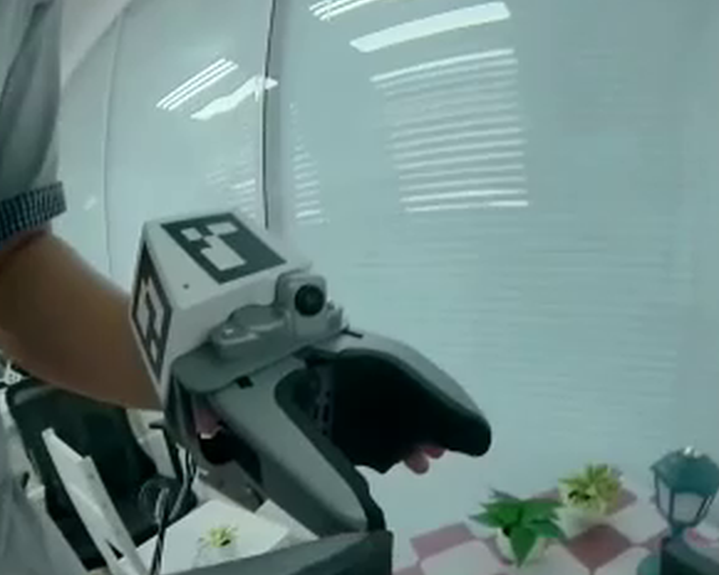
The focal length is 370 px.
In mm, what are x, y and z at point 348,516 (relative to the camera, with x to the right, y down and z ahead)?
(-9, 75, 116)

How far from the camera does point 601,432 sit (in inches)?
21.32

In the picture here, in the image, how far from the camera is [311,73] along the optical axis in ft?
2.959

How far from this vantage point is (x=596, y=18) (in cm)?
50.9

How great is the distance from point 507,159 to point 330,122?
42.1 centimetres

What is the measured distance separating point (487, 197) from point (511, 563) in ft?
1.951

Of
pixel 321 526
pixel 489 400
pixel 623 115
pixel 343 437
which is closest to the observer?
pixel 321 526

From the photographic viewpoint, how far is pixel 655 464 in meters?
0.265

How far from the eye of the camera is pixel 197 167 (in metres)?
1.198

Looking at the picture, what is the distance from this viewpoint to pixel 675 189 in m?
0.448

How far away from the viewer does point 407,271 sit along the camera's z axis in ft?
2.531

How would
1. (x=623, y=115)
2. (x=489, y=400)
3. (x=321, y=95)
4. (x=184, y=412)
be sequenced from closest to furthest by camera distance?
(x=184, y=412), (x=623, y=115), (x=489, y=400), (x=321, y=95)

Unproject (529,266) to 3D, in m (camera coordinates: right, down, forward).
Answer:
(0.288, -0.045, 0.614)

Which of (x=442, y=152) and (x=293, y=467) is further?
(x=442, y=152)

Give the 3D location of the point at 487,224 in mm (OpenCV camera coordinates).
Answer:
(221, -120, 658)

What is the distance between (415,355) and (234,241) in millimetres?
118

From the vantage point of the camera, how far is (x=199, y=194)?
119.6cm

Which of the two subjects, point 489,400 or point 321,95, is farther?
point 321,95

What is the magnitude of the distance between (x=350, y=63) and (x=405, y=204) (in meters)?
0.356

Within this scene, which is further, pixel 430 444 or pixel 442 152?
pixel 442 152

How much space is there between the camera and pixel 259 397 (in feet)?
0.552

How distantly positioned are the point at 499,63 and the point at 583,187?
28.3 cm

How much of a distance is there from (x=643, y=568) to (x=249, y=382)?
0.457 m
